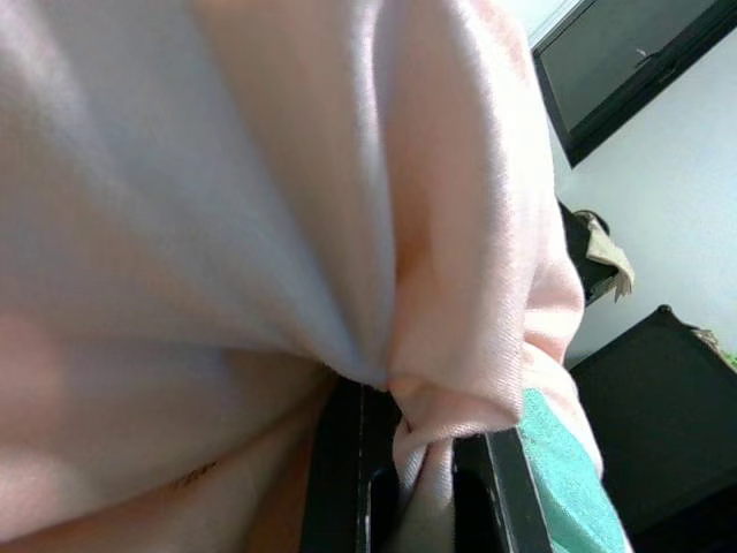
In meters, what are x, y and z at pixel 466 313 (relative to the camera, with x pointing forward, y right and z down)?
(0.061, 0.012, 0.005)

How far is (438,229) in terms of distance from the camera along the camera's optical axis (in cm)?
6.2

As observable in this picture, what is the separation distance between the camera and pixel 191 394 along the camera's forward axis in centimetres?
7.5

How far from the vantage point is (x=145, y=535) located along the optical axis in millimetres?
73

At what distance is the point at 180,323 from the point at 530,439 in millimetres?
74

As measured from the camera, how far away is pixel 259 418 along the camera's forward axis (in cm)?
7.9

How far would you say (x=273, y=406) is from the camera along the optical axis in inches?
3.13

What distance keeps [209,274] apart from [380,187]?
2.6 cm

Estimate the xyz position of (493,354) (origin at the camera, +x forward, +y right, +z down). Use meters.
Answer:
(0.062, 0.016, 0.010)

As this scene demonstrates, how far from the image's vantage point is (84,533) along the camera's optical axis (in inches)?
2.85

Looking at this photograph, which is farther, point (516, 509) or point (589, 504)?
point (589, 504)

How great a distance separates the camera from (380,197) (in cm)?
6.0

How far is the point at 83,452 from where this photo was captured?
0.230 ft

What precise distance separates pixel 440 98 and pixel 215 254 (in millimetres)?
36

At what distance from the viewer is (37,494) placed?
0.224 ft

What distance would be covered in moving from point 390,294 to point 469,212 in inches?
0.61

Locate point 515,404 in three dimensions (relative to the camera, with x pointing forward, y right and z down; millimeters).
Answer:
(63, 19, 17)

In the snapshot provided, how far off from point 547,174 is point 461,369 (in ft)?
0.13

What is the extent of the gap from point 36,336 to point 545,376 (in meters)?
0.11
